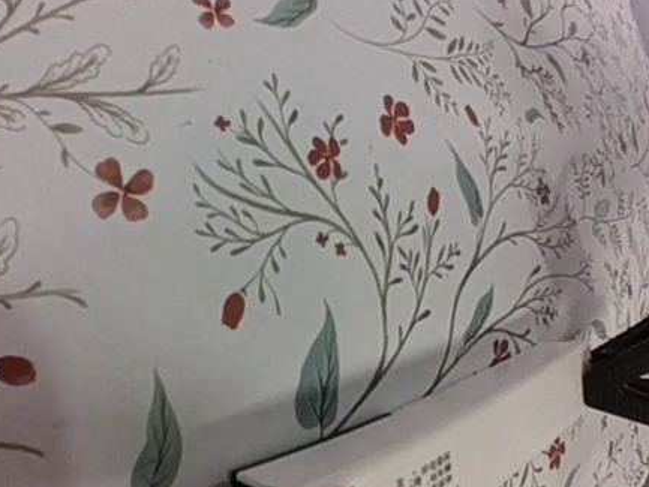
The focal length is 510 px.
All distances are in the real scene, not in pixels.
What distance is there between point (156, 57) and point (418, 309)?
103mm

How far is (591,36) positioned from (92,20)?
37.3 cm

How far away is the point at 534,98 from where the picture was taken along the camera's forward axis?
23.6cm

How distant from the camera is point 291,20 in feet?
0.45

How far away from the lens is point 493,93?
20.7cm

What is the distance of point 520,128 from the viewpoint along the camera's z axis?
0.22m

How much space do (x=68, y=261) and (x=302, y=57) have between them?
8.4cm

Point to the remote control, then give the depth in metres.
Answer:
(465,427), 0.118 metres

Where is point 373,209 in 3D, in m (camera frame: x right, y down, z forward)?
(0.014, -0.010, 0.146)

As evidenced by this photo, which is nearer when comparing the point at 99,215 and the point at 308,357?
the point at 99,215

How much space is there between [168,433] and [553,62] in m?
0.28

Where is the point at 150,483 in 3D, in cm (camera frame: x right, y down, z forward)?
(-3.6, 4.9, 9.3)

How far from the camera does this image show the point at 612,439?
261mm

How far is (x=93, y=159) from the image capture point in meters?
0.10

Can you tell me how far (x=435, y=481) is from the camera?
109mm

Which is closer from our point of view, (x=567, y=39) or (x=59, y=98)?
(x=59, y=98)

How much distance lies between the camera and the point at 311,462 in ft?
0.33

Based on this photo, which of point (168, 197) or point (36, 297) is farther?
point (168, 197)
